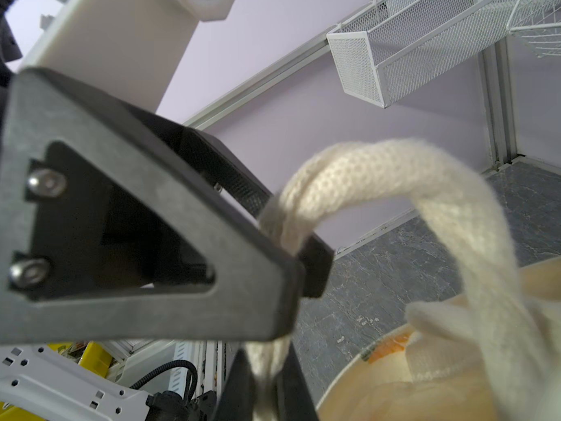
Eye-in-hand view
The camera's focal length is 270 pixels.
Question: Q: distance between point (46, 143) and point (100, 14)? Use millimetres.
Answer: 50 mm.

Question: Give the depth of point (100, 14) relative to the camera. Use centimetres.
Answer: 8.1 cm.

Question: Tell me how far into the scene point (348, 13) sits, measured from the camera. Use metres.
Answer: 0.478 m.

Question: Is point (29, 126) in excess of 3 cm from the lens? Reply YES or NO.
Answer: YES.

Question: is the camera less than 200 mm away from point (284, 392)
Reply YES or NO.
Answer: YES.

